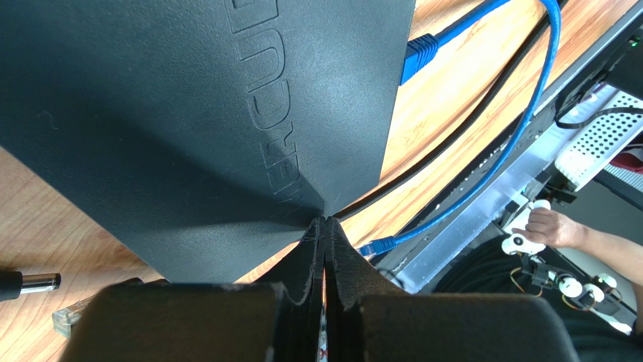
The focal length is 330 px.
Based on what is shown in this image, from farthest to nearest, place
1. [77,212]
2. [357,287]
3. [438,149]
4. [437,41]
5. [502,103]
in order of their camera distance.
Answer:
[502,103] > [438,149] > [437,41] > [77,212] > [357,287]

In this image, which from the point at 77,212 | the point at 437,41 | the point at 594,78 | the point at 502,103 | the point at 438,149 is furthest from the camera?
the point at 594,78

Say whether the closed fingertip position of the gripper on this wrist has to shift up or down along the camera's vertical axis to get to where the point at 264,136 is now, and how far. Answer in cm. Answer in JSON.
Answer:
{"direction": "up", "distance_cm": 3.2}

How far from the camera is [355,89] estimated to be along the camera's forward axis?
10.2 cm

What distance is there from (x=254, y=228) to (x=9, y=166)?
0.223 feet

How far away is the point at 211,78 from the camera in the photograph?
0.068m

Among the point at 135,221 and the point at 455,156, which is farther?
the point at 455,156

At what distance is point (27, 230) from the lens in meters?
0.093

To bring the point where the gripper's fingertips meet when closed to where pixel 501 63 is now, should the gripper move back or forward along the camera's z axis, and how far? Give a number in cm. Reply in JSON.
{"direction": "forward", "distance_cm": 7.7}

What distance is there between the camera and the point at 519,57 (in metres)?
0.234

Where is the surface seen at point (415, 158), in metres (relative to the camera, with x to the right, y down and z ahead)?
(0.067, -0.020, 0.245)

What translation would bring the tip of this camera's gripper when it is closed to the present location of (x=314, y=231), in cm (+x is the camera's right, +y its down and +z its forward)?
(-0.4, -0.1, -2.6)

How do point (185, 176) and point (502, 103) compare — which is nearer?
point (185, 176)

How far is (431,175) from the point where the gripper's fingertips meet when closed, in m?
0.178

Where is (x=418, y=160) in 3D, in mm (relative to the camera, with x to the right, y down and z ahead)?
(72, -19, 252)

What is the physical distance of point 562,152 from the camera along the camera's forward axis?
790 mm

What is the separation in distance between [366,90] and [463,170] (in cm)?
29.5

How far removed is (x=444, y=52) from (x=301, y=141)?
11.3 cm

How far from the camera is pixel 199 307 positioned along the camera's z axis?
0.031m

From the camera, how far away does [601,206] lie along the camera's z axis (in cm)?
354.8

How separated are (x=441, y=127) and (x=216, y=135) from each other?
194 millimetres

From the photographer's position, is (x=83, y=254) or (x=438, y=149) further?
(x=438, y=149)

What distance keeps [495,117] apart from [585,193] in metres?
4.398

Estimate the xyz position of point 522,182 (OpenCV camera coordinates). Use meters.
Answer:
(0.443, -0.005, 0.730)

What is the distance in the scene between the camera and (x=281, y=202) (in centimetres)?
11.8

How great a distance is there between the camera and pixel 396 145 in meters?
0.209

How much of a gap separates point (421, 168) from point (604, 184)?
4.397m
